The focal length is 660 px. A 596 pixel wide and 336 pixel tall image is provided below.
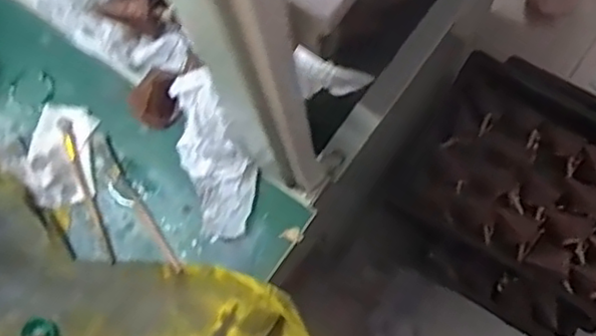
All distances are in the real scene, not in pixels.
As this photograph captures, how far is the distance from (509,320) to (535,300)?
7.2 cm

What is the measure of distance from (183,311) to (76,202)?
6.41 inches

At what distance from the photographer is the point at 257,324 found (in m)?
0.680

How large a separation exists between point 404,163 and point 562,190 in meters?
0.273

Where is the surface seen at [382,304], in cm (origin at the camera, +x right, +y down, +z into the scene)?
(16.7, 26.8, 128.7)

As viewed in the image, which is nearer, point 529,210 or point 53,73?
point 53,73

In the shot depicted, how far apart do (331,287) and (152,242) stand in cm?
67.4

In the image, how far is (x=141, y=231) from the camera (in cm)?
70.8

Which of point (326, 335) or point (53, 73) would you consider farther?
point (326, 335)

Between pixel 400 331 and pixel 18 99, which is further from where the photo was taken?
pixel 400 331

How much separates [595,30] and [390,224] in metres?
0.656

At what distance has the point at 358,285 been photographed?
1.307 m

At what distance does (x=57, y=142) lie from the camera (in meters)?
0.728

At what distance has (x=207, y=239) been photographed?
699 millimetres

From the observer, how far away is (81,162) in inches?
28.47

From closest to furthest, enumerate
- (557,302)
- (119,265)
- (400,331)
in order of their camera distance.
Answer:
(119,265), (557,302), (400,331)

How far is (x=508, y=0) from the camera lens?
144.8 centimetres

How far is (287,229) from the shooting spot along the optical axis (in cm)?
69.7

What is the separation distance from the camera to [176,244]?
0.703 meters

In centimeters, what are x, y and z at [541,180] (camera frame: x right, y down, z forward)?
(41.0, 2.0, 108.5)

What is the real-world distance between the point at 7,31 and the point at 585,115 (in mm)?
878

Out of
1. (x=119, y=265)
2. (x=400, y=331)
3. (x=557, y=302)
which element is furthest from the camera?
(x=400, y=331)

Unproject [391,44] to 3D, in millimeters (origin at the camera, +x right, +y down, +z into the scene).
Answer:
(109, -143, 756)
